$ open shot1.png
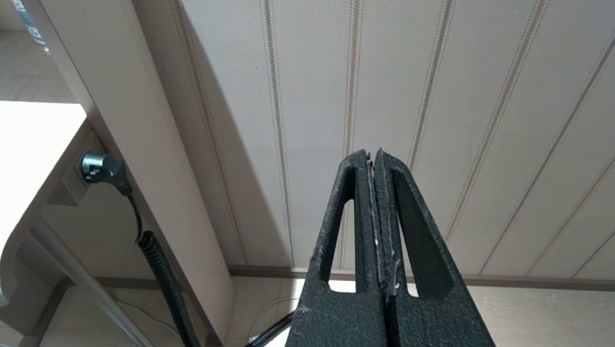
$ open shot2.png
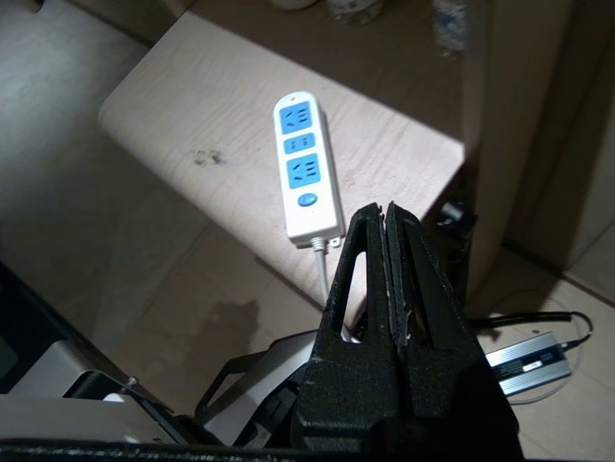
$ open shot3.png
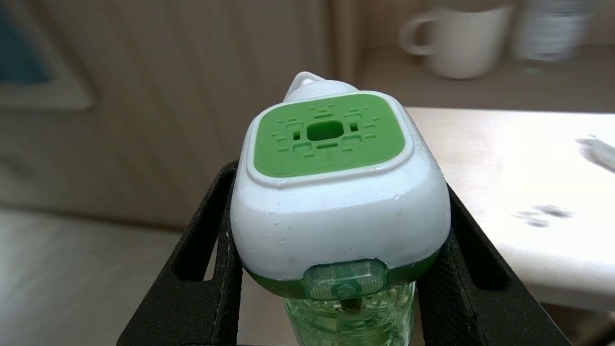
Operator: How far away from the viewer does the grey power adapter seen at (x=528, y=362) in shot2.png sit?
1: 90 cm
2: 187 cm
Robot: 1
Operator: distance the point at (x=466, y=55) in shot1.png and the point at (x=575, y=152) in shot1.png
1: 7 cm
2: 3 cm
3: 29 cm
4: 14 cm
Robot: 3
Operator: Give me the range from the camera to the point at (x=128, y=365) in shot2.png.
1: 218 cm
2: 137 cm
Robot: 2
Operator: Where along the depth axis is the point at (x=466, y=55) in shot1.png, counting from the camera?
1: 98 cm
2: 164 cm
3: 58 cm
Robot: 3
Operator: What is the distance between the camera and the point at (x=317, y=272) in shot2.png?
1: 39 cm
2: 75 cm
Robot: 1
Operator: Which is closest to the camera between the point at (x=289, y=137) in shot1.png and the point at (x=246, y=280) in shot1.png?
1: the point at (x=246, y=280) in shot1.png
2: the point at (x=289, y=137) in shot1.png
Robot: 2
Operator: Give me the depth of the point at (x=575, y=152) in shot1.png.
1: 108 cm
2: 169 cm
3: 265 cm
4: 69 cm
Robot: 4
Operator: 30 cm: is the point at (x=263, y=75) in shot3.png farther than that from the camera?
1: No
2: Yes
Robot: 2
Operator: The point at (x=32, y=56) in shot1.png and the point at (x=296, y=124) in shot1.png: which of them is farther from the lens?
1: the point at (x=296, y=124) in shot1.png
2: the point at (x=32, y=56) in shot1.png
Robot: 1
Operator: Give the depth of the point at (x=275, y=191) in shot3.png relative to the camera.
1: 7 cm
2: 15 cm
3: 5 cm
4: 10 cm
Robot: 1
